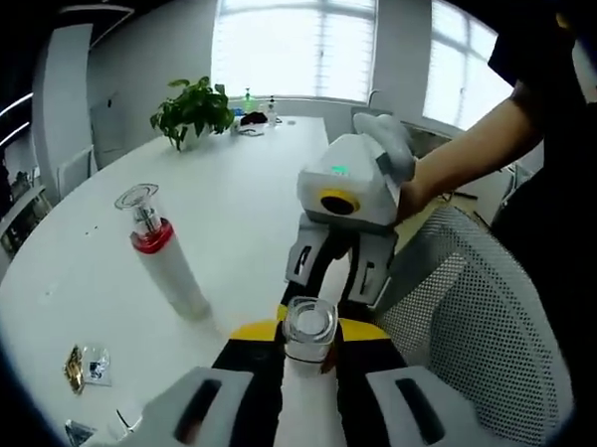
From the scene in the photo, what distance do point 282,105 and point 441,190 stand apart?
223.1 centimetres

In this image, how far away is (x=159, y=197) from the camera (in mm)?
469

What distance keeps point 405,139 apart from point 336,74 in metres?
2.326

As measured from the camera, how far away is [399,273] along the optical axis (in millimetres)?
219

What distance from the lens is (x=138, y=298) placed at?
0.230 metres

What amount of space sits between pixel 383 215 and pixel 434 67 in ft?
8.980

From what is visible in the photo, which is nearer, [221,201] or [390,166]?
[390,166]

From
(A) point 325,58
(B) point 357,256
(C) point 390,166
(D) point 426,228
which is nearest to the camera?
(C) point 390,166

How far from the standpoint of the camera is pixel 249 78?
1.874 metres

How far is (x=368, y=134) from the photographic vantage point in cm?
12.8

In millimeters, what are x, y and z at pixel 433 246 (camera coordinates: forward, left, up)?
(182, -137, -24)

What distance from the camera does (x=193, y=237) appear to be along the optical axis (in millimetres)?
347

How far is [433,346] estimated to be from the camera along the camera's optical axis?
14.9cm

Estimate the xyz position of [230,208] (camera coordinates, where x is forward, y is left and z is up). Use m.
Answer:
(0.429, 0.145, 0.033)

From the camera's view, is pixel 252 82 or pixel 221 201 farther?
pixel 252 82

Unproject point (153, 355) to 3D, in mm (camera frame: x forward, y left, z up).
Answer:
(170, 177, -156)

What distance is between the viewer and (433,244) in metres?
0.182

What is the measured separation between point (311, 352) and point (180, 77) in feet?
9.307

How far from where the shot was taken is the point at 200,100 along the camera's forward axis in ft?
2.263

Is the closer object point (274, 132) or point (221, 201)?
point (221, 201)

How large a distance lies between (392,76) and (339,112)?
765mm

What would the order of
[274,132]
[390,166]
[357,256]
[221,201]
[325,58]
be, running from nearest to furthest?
[390,166], [357,256], [221,201], [274,132], [325,58]

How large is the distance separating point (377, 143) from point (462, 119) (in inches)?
116.99
